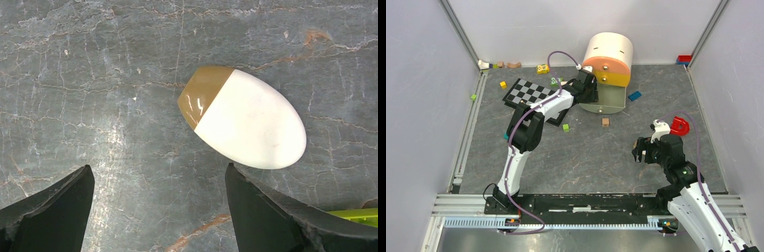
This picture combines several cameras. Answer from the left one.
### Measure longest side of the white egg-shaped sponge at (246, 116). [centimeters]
~10 centimeters

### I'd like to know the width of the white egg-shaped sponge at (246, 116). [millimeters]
~61 millimeters

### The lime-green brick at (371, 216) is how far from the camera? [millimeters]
~188 millimeters

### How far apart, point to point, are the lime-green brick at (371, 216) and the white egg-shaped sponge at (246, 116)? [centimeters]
~11 centimeters

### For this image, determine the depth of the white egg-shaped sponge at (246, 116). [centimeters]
~20 centimeters

